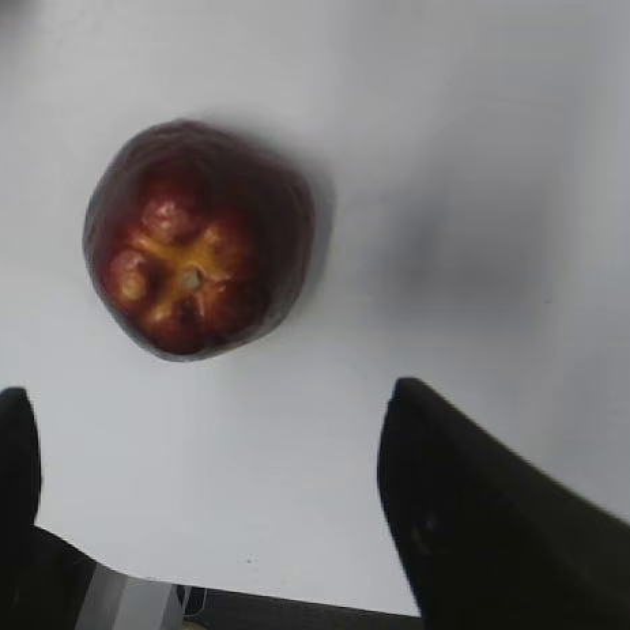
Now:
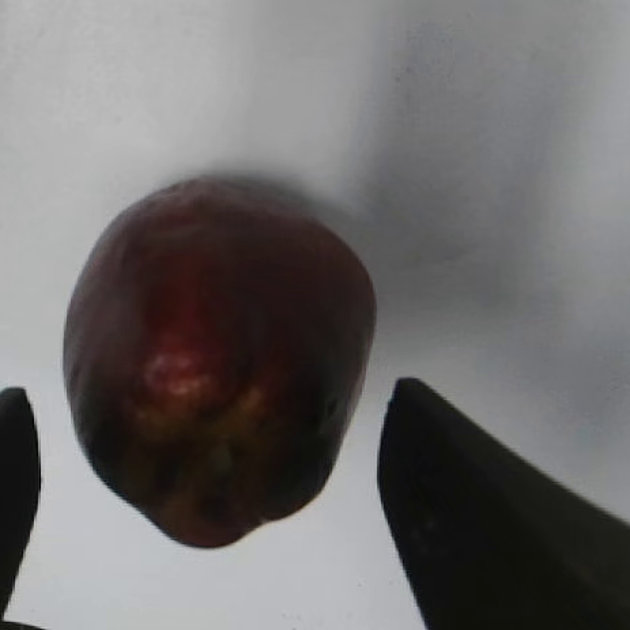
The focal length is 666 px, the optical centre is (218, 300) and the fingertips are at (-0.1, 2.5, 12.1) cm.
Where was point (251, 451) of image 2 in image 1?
[211, 275]
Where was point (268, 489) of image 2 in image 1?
[222, 306]
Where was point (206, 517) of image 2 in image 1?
[178, 323]
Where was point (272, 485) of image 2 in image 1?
[225, 304]
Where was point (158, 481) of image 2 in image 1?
[146, 292]
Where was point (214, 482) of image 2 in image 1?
[185, 296]
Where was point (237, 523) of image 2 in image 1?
[200, 329]
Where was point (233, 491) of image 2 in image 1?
[198, 306]
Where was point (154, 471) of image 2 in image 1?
[144, 284]
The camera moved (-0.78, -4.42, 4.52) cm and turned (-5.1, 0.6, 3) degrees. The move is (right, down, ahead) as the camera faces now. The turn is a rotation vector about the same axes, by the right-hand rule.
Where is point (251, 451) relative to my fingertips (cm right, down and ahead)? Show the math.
Match in image 1: (211, 275)
Lens distortion: small
Without the rotation = (211, 275) rotated by (5.1, -0.6, -3) degrees = (201, 216)
Shift in y = 216 - 451 = -235 px
Pixels from centre = 216 - 300 = -84 px
Depth = (focal length · move down - pixels from centre · move ahead) / shift = (666 · (-4.42) - (-84) · 4.52) / (-235) = (-2943.72 - (-379.68)) / (-235) = -2564.04 / (-235) = 10.9 cm
Right of the camera = (x - centre x) · depth / focal length = (251 - 218) · 10.9 / 666 = 0.5 cm
Down from the camera = (y - centre y) · depth / focal length = (451 - 300) · 10.9 / 666 = 2.5 cm
From the fingertips = (right, down, depth) - fingertips = (0.5, 2.5, 10.9) - (-0.1, 2.5, 12.1) = (0.6, 0.0, -1.2) cm
Between the fingers? yes
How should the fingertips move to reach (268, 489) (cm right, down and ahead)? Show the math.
Match in image 1: (222, 306)
Lens distortion: small
Without the rotation = (222, 306) rotated by (5.1, -0.6, -3) degrees = (214, 247)
Shift in y = 247 - 489 = -242 px
Pixels from centre = 247 - 300 = -53 px
Depth = (focal length · move down - pixels from centre · move ahead) / shift = (666 · (-4.42) - (-53) · 4.52) / (-242) = (-2943.72 - (-239.56)) / (-242) = -2704.16 / (-242) = 11.2 cm
Right of the camera = (x - centre x) · depth / focal length = (268 - 218) · 11.2 / 666 = 0.8 cm
Down from the camera = (y - centre y) · depth / focal length = (489 - 300) · 11.2 / 666 = 3.2 cm
From the fingertips = (right, down, depth) - fingertips = (0.8, 3.2, 11.2) - (-0.1, 2.5, 12.1) = (0.9, 0.7, -0.9) cm
Between the fingers? yes
